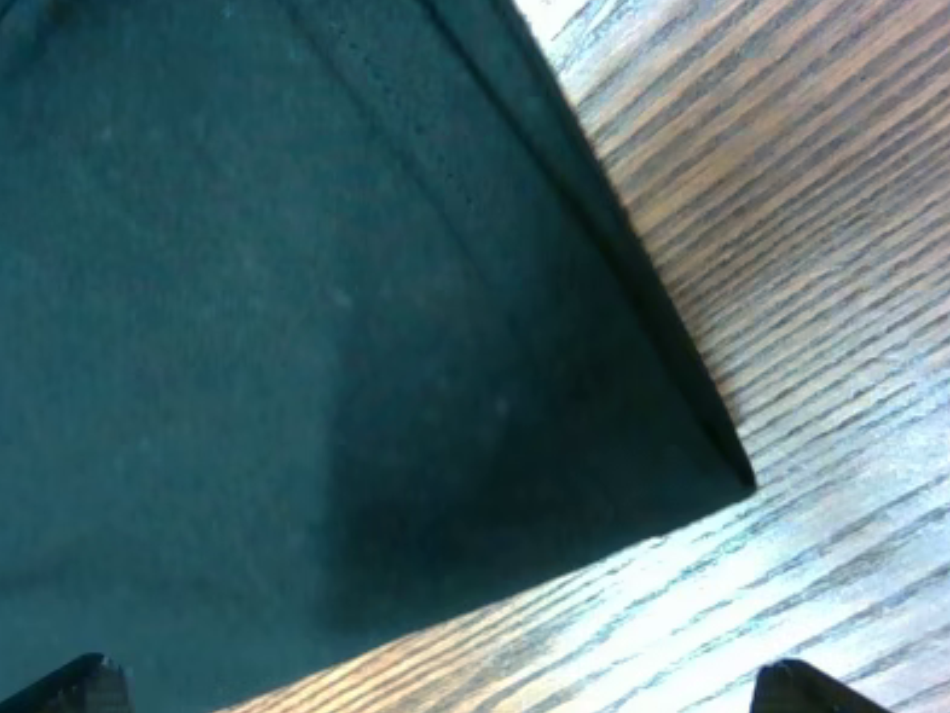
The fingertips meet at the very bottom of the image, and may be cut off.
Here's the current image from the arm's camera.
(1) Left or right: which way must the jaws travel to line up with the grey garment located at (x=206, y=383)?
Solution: I'd say left.
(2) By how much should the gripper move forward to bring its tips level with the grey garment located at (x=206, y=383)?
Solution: It's 7 cm.
